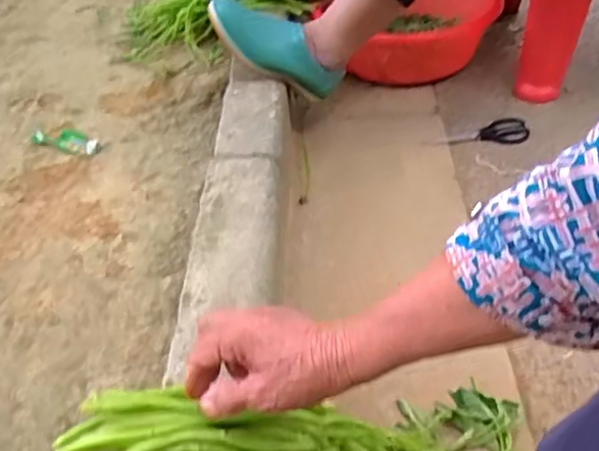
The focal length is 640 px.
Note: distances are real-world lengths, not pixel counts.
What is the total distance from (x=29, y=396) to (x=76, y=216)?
299mm

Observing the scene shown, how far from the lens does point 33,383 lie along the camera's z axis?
65.0 cm

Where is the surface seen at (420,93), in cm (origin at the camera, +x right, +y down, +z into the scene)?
(22.4, -24.4, 119.1)

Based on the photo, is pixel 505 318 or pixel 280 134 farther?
pixel 280 134

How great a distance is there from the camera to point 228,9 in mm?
922

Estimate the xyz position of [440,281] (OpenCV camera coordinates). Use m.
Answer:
(0.084, 0.033, 0.384)

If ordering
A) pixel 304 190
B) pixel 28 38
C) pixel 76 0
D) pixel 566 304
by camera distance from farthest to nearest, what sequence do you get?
pixel 76 0 > pixel 28 38 > pixel 304 190 > pixel 566 304

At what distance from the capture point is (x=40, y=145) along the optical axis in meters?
1.02

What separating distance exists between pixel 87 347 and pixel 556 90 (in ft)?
2.87

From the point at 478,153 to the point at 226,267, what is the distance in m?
0.53

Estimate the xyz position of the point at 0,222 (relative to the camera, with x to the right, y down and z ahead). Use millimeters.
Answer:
(-409, -3, 884)

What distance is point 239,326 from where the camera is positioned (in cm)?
42.7

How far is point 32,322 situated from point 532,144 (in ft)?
2.55

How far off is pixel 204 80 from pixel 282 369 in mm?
852

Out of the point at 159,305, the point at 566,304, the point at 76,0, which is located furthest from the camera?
the point at 76,0

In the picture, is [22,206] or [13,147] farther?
[13,147]

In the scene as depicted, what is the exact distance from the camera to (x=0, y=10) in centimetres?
146.6

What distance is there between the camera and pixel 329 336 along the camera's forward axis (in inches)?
16.33

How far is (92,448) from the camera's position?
485mm

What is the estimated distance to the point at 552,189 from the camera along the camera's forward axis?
1.107 ft

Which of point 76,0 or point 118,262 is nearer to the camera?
point 118,262

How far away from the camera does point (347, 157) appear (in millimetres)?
1039

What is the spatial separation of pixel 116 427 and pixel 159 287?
0.27 metres
